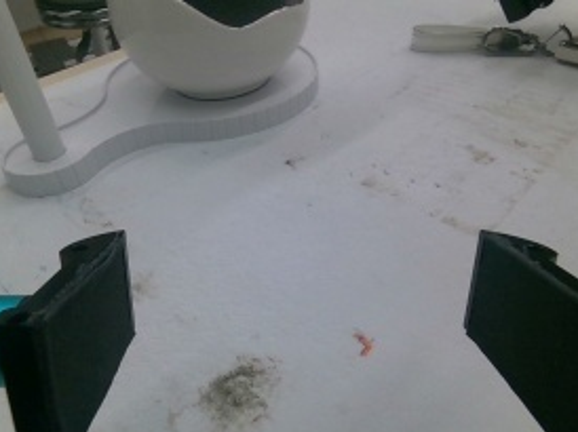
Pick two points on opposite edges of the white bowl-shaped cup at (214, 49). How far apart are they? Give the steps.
True span ≈ 11.2 cm
Edges: (125, 49), (294, 49)
Span in pixels = 294 - 125 = 169 px
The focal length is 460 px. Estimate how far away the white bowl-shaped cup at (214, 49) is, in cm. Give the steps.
Distance = focal length * true span / span in pixels = 460 * 11.2 / 169 = 30.5 cm
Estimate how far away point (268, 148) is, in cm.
30.6
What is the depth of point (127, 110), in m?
0.329
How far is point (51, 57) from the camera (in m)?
2.060
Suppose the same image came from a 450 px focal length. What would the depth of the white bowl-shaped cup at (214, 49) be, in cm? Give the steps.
Distance = focal length * true span / span in pixels = 450 * 11.2 / 169 = 29.8 cm
